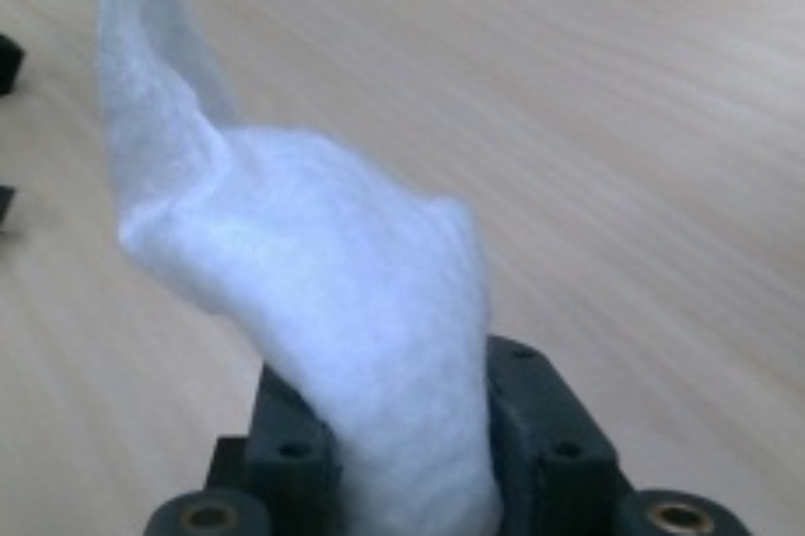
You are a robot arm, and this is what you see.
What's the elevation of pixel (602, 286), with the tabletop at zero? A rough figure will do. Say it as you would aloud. zero inches
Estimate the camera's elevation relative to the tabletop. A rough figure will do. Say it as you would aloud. seven inches
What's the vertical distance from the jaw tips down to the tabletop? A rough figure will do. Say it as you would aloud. three inches
